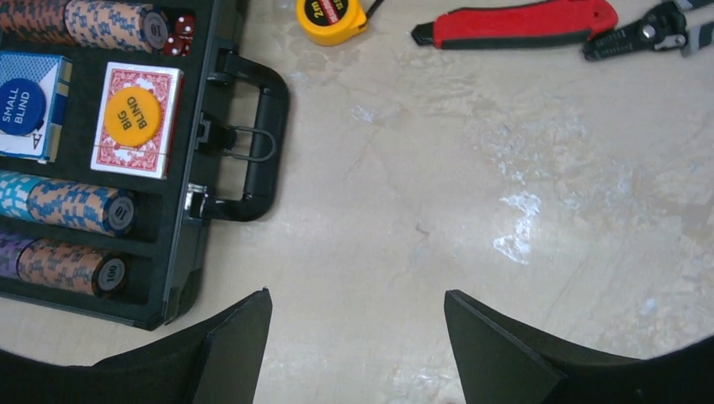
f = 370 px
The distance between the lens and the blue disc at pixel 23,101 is 12 in.
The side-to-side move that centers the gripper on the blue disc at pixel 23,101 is 11 in left.
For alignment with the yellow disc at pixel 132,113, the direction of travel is left.
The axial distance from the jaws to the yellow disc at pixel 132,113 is 7 in.
